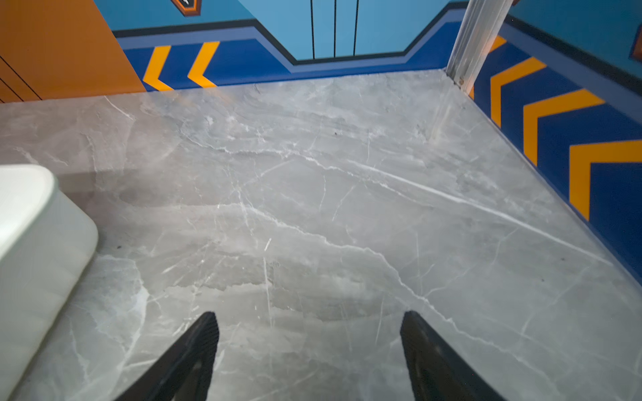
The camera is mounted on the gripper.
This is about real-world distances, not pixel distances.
Any idea how far the point at (184, 138) is from the point at (563, 191)? Answer: 0.487 m.
Any idea how far the point at (188, 276) is from the point at (151, 251)? Answer: 0.047 m.
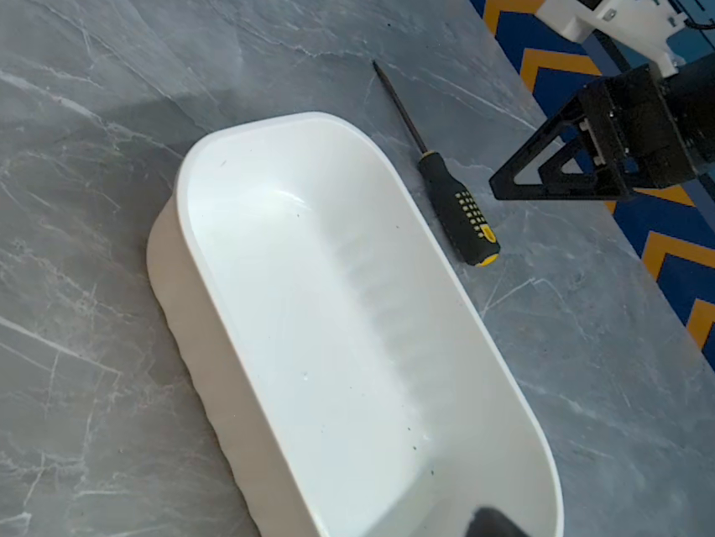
Any idea how far the point at (49, 395) is from the point at (596, 371)? Answer: 0.461 m.
Any idea how far the point at (191, 361) is from the point at (77, 197)? Answer: 0.102 m.
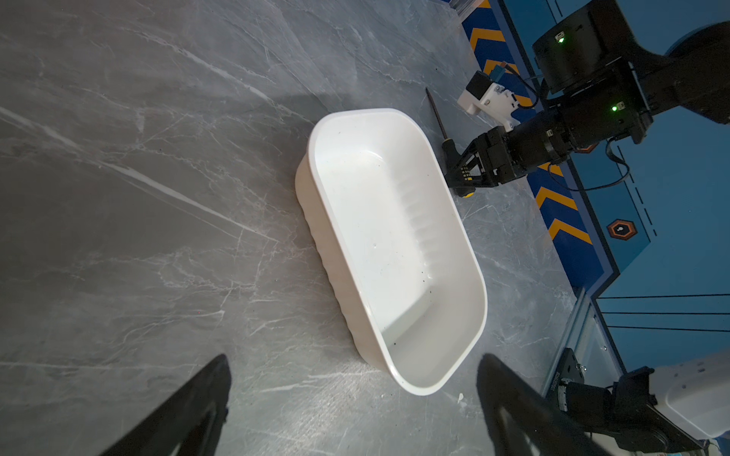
Any idea how far the point at (139, 226) is from the point at (207, 219)? Answer: 0.042 m.
Any idea how far the point at (149, 205) is from the point at (274, 116)? Answer: 0.136 m.
